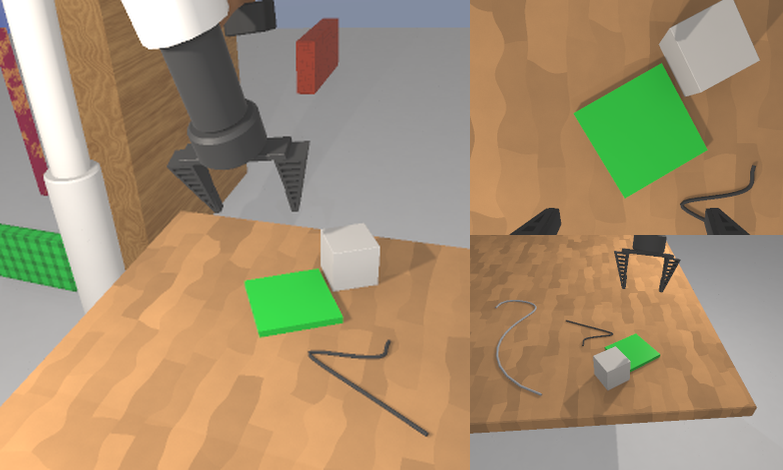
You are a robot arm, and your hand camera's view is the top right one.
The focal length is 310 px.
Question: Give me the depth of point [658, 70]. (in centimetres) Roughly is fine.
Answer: 26 cm

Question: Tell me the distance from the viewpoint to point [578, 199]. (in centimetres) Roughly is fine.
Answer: 27 cm

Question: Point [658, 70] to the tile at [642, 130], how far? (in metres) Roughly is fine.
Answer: 0.05 m

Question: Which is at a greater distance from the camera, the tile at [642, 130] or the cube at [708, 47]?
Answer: the tile

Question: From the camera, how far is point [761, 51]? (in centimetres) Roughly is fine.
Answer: 28 cm

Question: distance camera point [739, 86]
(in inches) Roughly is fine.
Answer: 11 in

